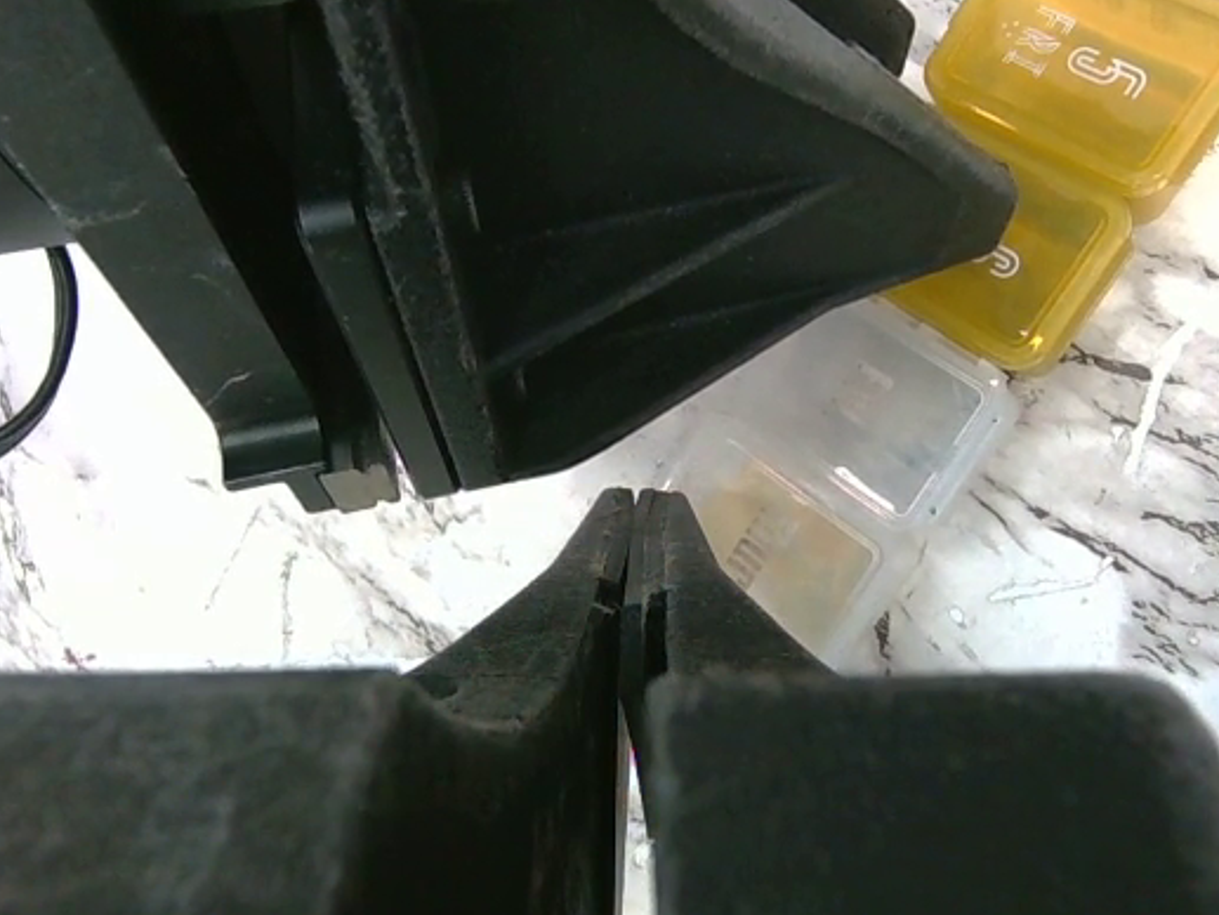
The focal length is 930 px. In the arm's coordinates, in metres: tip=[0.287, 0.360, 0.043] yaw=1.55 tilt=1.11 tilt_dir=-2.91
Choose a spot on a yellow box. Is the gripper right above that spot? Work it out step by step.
Yellow box: pixel (1085, 64)
Spot straight below the gripper: (641, 507)
Error right in the image ≈ 0.071 m
Error up in the image ≈ 0.060 m
Image right, in the arm's axes = (cos(yaw), sin(yaw)) = (cos(1.55), sin(1.55)) = (0.021, 1.000)
Image up, in the arm's axes = (-sin(yaw), cos(yaw)) = (-1.000, 0.021)
Move = error right · image right + error up · image up = 0.071 · (0.021, 1.000) + 0.060 · (-1.000, 0.021) = (-0.059, 0.072) m
Goal = tip + move = (0.287, 0.360) + (-0.059, 0.072) = (0.228, 0.432) m
Length of the move = √((-0.059)² + 0.072²) = 0.093 m
Lined up (within 0.02 m)? 0.093 ≥ 0.02, so no
